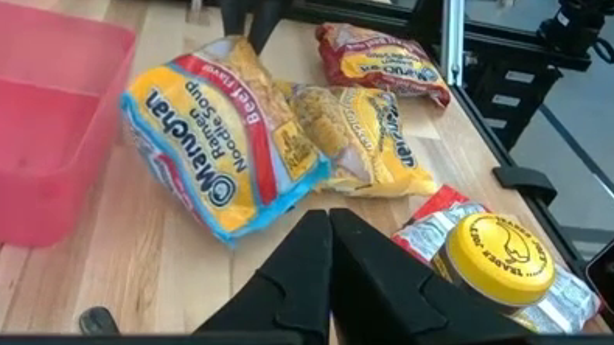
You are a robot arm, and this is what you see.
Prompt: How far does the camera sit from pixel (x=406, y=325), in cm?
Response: 6.2 centimeters

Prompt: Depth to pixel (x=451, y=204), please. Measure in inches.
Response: 15.7 inches

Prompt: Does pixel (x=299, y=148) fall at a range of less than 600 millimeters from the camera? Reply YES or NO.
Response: YES

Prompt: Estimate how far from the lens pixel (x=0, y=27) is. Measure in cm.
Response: 38.9 centimeters

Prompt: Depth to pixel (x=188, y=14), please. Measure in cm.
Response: 59.4 centimeters

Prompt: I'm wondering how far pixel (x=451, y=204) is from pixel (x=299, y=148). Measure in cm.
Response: 13.5 centimeters

